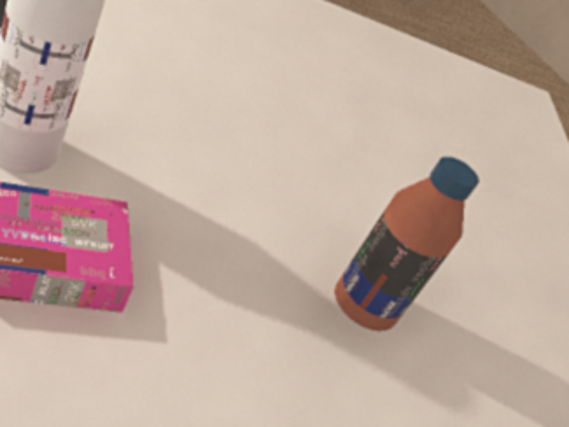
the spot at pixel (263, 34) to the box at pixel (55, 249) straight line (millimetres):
456
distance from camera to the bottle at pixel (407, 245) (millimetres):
545
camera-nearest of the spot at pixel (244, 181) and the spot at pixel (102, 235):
spot at pixel (102, 235)
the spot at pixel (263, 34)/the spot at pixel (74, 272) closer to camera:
spot at pixel (74, 272)
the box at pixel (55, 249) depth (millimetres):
491
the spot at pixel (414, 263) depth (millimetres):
551
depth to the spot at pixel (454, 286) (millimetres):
676
